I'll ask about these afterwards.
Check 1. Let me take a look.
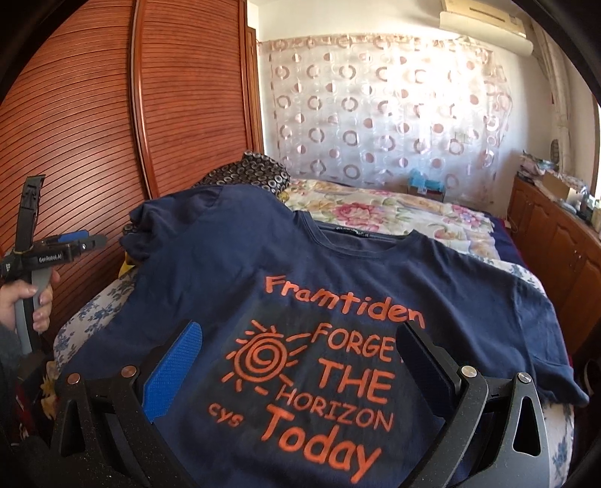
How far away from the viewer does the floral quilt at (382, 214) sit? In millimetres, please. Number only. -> 1030
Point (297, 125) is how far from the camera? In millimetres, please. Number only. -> 1973
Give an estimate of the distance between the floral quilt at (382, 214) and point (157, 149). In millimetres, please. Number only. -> 1024
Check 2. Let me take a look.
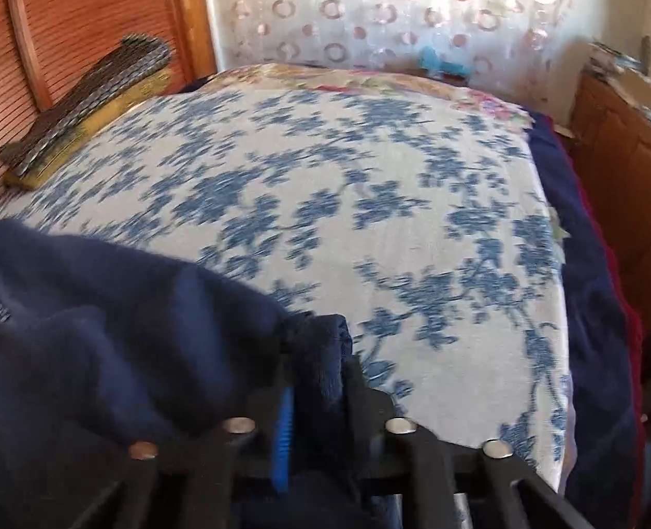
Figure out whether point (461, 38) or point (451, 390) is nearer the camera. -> point (451, 390)
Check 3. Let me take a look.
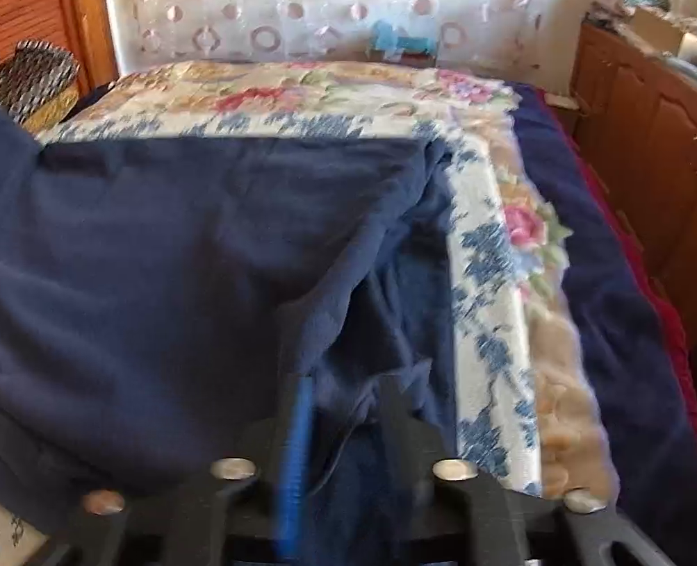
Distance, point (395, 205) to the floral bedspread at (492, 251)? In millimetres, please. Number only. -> 71
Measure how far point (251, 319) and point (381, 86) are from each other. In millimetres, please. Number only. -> 1145
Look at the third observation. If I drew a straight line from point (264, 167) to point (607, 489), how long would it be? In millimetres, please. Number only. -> 480
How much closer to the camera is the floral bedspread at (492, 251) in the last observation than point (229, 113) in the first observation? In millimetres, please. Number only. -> 801
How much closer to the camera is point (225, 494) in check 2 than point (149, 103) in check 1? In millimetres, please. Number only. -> 585
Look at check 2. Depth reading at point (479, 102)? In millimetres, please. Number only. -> 1007
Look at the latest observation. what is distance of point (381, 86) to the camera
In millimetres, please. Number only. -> 1201
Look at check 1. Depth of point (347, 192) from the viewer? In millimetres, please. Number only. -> 1266
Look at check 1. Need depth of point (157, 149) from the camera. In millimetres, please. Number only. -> 767
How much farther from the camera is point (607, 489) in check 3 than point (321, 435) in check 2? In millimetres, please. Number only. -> 294
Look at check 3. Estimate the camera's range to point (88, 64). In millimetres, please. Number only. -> 1166
